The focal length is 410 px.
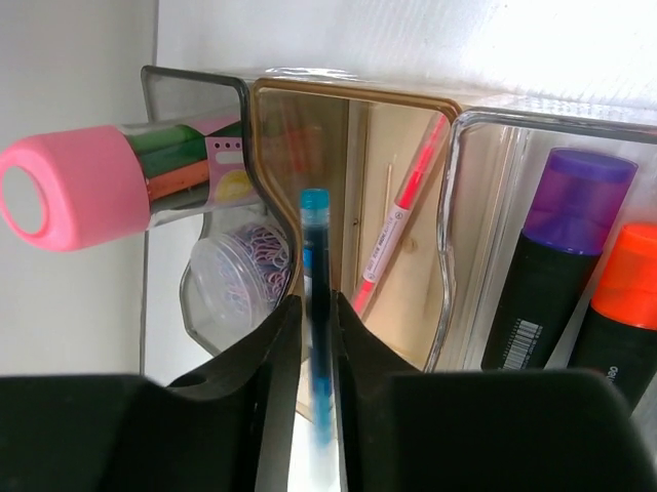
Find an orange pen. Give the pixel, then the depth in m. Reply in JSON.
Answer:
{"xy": [395, 220], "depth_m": 0.205}

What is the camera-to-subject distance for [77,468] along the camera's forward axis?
0.098ft

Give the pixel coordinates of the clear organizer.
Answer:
[411, 103]

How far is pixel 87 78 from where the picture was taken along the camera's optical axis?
0.281 m

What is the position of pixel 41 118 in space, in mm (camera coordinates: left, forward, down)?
(197, 274, -89)

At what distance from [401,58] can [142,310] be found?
435 mm

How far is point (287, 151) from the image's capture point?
17.7 centimetres

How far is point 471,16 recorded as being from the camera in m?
0.154

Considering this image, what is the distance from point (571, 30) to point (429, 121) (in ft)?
0.195

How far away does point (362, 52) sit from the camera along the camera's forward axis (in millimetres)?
188

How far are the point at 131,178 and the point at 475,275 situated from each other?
0.151 metres

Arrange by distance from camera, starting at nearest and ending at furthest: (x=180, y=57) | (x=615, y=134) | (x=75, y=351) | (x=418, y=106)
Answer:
(x=615, y=134)
(x=418, y=106)
(x=180, y=57)
(x=75, y=351)

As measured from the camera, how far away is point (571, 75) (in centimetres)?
14.1

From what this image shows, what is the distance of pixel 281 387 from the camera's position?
0.301 feet

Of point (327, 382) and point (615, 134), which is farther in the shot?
point (327, 382)

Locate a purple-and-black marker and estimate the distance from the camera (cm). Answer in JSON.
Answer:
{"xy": [554, 256], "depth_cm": 14.5}

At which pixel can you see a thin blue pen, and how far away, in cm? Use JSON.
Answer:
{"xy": [316, 246], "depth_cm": 13.0}

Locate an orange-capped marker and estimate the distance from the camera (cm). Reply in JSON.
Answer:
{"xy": [621, 308], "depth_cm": 14.0}

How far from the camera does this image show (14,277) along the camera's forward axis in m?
0.333

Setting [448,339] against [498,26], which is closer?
[498,26]

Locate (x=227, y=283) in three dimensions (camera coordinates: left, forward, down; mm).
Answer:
(56, 219, 19)

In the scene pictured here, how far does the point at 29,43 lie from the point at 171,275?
218mm

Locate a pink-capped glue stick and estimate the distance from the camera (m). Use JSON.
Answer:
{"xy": [72, 190], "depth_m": 0.133}
